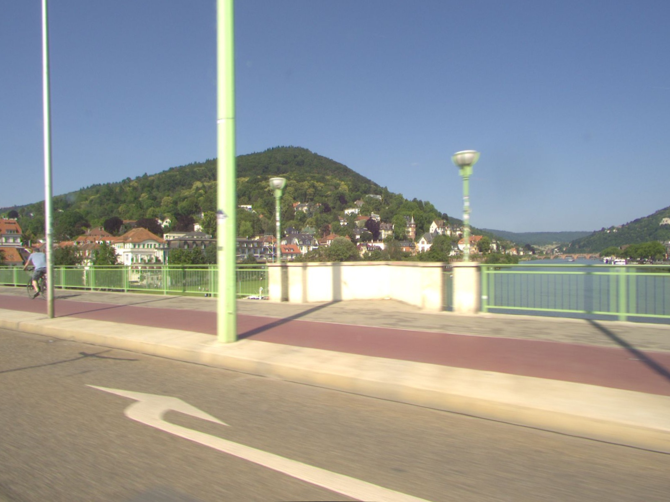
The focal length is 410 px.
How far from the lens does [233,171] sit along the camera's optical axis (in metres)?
6.70

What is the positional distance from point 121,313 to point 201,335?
4.00 meters

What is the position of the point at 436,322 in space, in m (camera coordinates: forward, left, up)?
(8.07, -1.97, -1.35)

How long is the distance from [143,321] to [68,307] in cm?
422

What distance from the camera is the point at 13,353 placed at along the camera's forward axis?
6.84 metres

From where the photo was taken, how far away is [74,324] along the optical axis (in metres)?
8.52

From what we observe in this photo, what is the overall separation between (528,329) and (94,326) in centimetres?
834

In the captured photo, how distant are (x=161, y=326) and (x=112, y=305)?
469 centimetres

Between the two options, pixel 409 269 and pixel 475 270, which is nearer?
pixel 475 270

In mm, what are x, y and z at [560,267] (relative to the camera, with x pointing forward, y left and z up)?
(8393, -4547, -316)

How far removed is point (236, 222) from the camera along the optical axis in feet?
22.3

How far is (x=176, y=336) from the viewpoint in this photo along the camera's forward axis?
707cm

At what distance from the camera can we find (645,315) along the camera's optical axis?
25.2ft

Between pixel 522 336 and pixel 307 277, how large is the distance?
244 inches

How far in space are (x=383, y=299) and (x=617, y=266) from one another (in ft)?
19.3

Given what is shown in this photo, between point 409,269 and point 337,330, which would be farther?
point 409,269

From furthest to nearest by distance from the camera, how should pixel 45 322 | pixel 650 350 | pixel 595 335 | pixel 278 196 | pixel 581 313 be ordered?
pixel 278 196 → pixel 45 322 → pixel 581 313 → pixel 595 335 → pixel 650 350

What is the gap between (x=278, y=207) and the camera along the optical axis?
39.6 feet

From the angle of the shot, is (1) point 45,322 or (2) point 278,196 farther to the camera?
(2) point 278,196

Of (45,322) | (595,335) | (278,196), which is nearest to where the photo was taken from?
(595,335)

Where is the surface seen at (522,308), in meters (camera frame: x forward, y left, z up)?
(8.73, -3.94, -1.16)

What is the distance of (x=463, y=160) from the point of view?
9217 mm

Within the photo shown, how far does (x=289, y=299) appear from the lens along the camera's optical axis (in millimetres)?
11938
